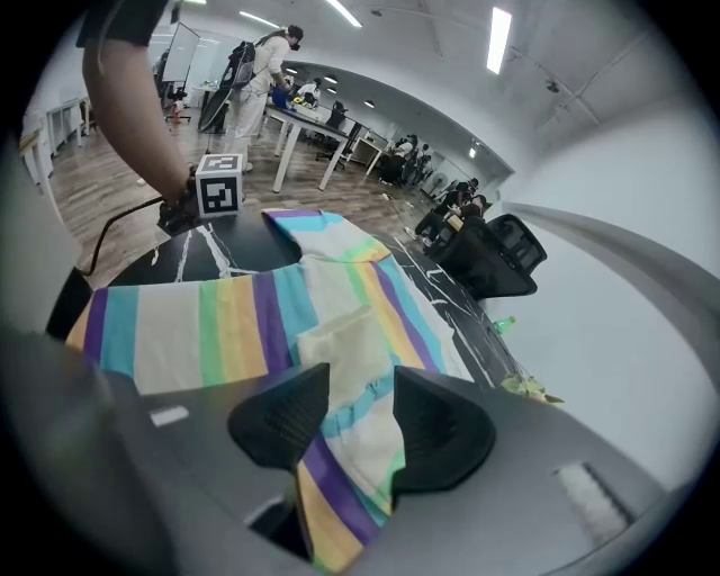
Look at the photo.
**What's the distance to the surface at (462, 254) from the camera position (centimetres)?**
87.4 cm

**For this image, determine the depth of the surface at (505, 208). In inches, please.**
90.5 in

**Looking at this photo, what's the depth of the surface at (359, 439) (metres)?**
0.113 m

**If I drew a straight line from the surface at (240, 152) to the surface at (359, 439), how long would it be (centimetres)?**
216.4 cm

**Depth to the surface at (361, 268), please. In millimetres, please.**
244 mm

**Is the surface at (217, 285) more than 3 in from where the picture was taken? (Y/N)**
Y

